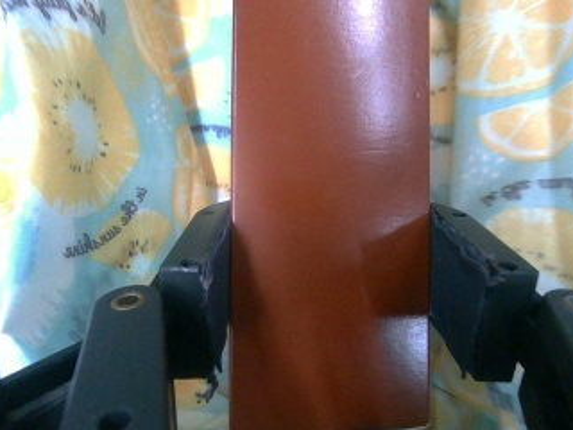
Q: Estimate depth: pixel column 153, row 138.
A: It's about 12.9 cm away.
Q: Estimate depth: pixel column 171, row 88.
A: It's about 14.8 cm away.
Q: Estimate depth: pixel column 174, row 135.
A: It's about 14.0 cm away.
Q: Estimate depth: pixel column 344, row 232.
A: It's about 9.0 cm away.
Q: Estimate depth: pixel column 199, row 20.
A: It's about 16.5 cm away.
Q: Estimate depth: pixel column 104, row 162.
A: It's about 11.2 cm away.
